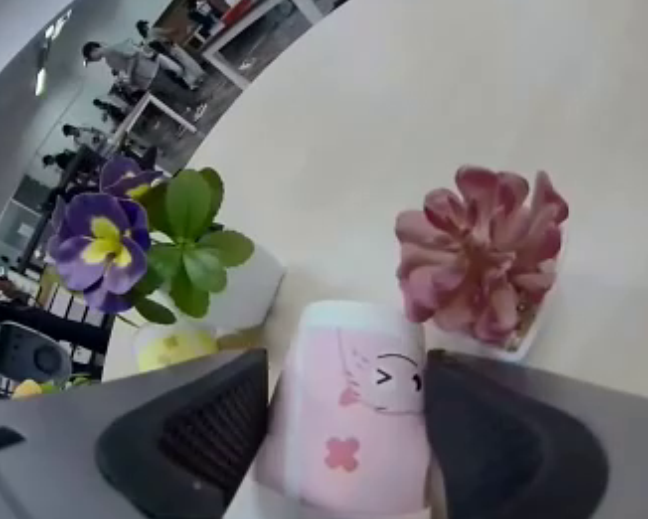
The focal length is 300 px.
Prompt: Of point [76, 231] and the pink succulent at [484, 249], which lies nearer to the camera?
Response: The pink succulent at [484, 249].

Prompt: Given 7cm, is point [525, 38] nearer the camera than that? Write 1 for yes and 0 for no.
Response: 0

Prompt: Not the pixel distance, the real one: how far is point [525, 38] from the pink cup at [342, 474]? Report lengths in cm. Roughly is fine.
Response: 29cm.

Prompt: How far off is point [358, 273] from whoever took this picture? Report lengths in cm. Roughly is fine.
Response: 20cm.

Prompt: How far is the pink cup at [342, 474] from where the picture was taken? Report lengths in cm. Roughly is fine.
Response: 8cm.

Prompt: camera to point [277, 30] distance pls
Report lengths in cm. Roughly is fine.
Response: 326cm.

